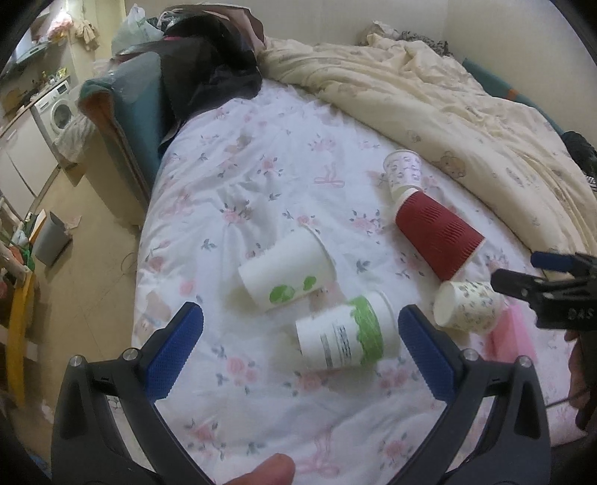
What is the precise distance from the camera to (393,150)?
0.423 meters

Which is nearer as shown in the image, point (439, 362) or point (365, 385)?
point (439, 362)

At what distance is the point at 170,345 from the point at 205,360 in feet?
0.505

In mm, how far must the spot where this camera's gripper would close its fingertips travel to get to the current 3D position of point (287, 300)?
90

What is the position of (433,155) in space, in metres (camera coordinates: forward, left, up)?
(0.377, -0.264, 0.167)

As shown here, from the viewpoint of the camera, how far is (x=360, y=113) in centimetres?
46.4

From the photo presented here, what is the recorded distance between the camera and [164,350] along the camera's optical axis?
0.070m

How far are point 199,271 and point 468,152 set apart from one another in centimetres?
49.4

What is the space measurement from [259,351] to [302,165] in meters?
0.289

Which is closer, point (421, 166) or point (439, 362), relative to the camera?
point (439, 362)

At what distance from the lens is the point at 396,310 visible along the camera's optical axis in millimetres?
246

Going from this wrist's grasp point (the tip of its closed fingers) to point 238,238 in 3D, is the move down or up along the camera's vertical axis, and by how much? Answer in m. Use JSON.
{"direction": "up", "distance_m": 0.036}

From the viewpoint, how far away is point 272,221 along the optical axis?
30.5 cm

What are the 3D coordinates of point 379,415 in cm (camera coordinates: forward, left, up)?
(17.8, -8.3, -18.3)

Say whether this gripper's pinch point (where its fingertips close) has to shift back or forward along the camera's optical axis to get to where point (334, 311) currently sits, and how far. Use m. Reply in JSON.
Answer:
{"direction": "forward", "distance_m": 0.063}

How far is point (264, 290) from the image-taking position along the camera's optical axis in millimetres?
205

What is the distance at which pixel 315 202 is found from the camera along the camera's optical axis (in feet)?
1.087

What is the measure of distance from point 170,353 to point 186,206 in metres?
0.264

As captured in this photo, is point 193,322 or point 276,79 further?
point 276,79

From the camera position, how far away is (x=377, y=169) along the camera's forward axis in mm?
386

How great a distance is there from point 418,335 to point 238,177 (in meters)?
0.332

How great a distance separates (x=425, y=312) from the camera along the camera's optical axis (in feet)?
0.799

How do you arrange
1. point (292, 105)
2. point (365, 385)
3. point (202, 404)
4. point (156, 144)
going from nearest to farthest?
point (202, 404), point (365, 385), point (156, 144), point (292, 105)

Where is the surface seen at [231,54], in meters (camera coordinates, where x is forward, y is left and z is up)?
(0.675, 0.277, 0.748)

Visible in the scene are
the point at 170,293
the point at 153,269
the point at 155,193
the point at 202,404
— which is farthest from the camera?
the point at 155,193

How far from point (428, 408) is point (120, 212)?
1014mm

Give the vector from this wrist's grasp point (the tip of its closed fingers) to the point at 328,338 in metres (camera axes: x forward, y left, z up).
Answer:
(0.044, -0.024, -0.046)
